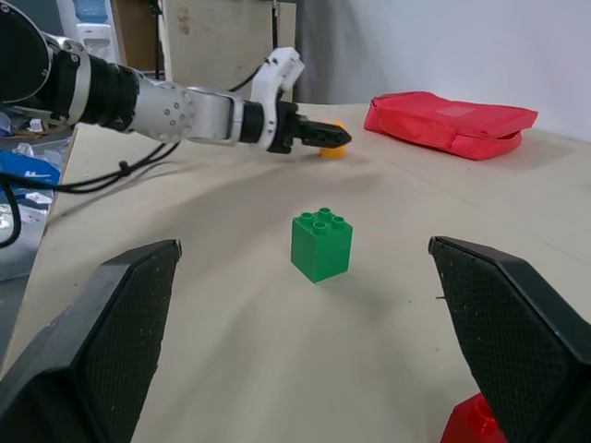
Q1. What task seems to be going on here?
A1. Robot arms seem to be picking up or sorting toy blocks on a table.

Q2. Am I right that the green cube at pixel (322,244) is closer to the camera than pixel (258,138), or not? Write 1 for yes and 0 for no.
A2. 1

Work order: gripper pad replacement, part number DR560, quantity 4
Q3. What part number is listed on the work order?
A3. The part number listed is DR560.

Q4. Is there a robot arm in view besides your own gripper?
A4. Yes, on the left.

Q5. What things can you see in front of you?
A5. Robot arm, green block, red block, yellow-orange object, red bag, cables, table

